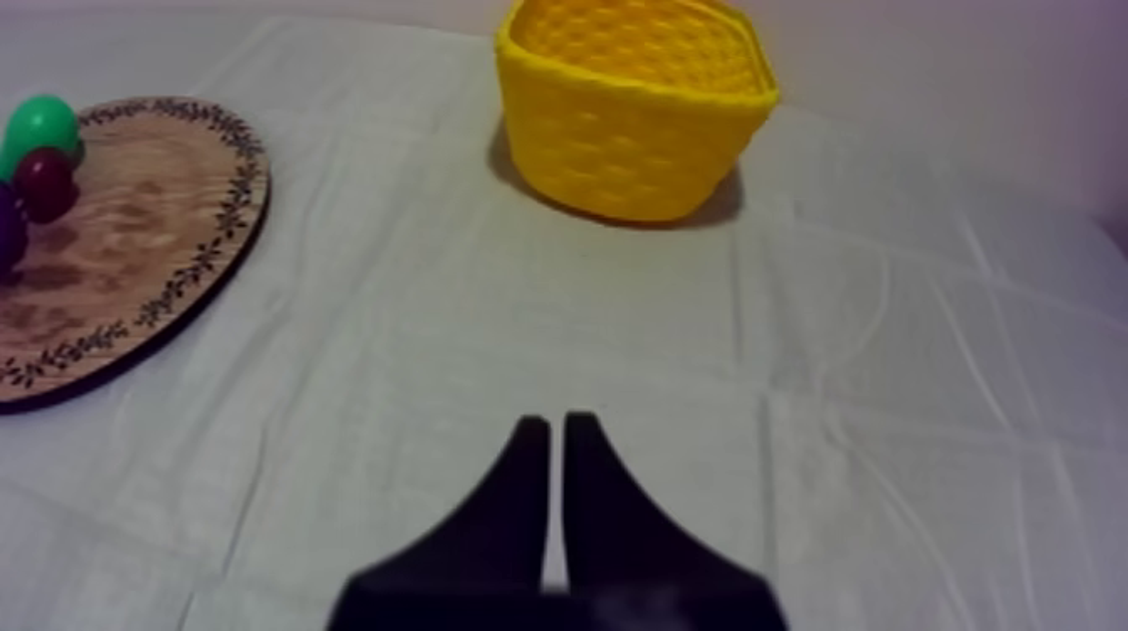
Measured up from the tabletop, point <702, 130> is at 8.5 centimetres.
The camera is 26.6 centimetres above the tabletop.
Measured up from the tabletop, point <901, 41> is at 10.4 centimetres.
